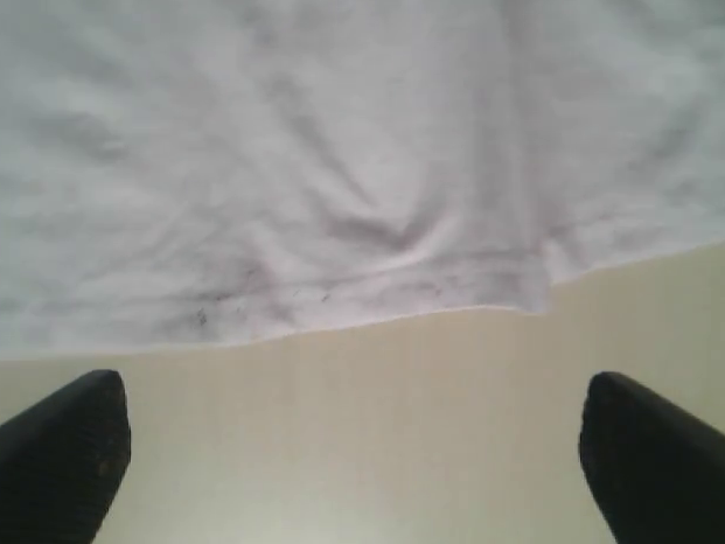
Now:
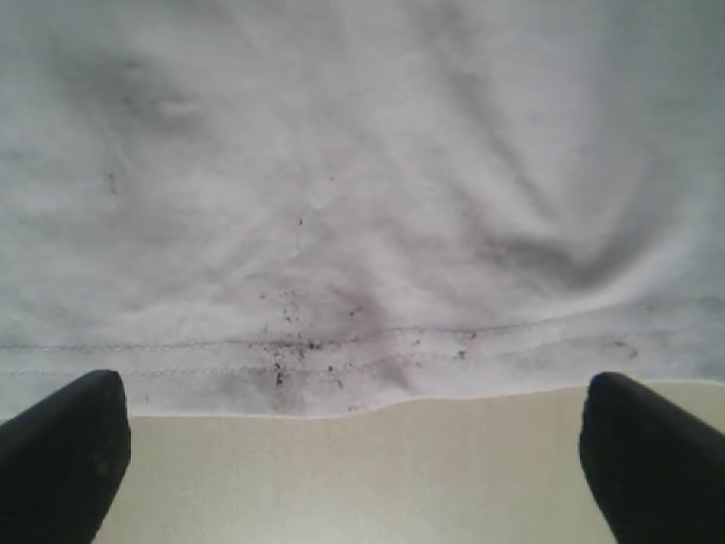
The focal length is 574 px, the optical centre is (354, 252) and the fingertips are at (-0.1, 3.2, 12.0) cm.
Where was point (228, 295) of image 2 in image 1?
[160, 266]
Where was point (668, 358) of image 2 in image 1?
[459, 294]
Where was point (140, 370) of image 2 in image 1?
[103, 319]
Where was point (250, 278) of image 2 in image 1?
[174, 254]
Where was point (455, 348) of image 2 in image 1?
[322, 294]
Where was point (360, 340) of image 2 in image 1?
[256, 292]
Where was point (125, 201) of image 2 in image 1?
[77, 206]
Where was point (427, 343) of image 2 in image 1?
[303, 292]
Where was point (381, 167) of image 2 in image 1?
[256, 178]
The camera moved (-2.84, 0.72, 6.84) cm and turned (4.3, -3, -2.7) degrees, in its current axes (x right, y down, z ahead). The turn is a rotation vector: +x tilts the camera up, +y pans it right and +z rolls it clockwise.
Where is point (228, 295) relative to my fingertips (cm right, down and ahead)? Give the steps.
Same point in image 1: (160, 266)
Lens distortion: small
Corrected for the turn = (160, 266) rotated by (-4.3, 3, 2.7) degrees = (191, 300)
Parallax in x = 191 - 228 = -37 px
Pixels from centre = 191 - 354 = -163 px
Depth = (focal length * move right - pixels from centre * move ahead) / parallax = (574 * (-2.84) - (-163) * 6.84) / (-37) = (-1630.16 - (-1114.92)) / (-37) = -515.24 / (-37) = 13.9 cm
Right of the camera = (x - centre x) * depth / focal length = (228 - 354) * 13.9 / 574 = -3.1 cm
Down from the camera = (y - centre y) * depth / focal length = (295 - 252) * 13.9 / 574 = 1.0 cm
Offset = (right, down, depth) - fingertips = (-3.1, 1.0, 13.9) - (-0.1, 3.2, 12.0) = (-3.0, -2.2, 1.9) cm
Between the fingers? no
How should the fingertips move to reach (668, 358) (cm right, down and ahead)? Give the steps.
Same point in image 1: (459, 294)
Lens distortion: small
Corrected for the turn = (459, 294) rotated by (-4.3, 3, 2.7) degrees = (488, 344)
Parallax in x = 488 - 668 = -180 px
Pixels from centre = 488 - 354 = 134 px
Depth = (focal length * move right - pixels from centre * move ahead) / parallax = (574 * (-2.84) - 134 * 6.84) / (-180) = (-1630.16 - 916.56) / (-180) = -2546.72 / (-180) = 14.1 cm
Right of the camera = (x - centre x) * depth / focal length = (668 - 354) * 14.1 / 574 = 7.7 cm
Down from the camera = (y - centre y) * depth / focal length = (358 - 252) * 14.1 / 574 = 2.6 cm
Offset = (right, down, depth) - fingertips = (7.7, 2.6, 14.1) - (-0.1, 3.2, 12.0) = (7.8, -0.6, 2.1) cm
Between the fingers? no
